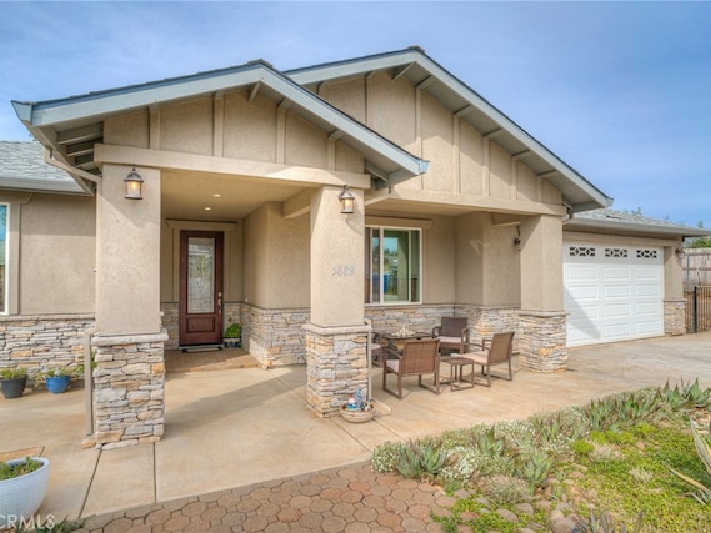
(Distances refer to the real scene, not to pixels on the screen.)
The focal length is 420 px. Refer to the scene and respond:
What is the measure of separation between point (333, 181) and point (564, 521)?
4258mm

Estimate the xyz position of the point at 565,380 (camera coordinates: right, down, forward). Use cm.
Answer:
(373, 201, 735)

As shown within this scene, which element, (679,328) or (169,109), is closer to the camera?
(169,109)

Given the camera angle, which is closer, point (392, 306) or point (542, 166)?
point (542, 166)

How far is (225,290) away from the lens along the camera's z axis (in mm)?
10243

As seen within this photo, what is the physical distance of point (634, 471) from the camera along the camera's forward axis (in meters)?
3.75

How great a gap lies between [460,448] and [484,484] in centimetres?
53

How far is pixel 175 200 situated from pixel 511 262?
24.1ft

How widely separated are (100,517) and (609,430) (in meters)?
4.90

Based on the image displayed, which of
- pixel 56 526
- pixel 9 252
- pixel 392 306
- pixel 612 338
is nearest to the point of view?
pixel 56 526

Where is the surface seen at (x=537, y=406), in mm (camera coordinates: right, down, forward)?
(2550, 1952, 5793)

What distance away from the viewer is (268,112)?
5.12m

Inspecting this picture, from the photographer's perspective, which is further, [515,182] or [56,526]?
[515,182]

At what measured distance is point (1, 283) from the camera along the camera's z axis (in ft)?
22.5

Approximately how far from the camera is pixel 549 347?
786cm

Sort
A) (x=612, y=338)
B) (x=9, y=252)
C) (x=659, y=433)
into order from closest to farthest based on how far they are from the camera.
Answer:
(x=659, y=433), (x=9, y=252), (x=612, y=338)

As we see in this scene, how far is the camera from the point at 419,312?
31.8ft

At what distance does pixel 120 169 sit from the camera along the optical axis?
4.47 m

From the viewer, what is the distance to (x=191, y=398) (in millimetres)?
6105

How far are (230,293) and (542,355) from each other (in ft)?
23.3

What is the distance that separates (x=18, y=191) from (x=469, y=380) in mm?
8110

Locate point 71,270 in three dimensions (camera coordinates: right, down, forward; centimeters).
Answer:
(-484, 6, 722)

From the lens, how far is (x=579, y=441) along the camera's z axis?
13.7ft
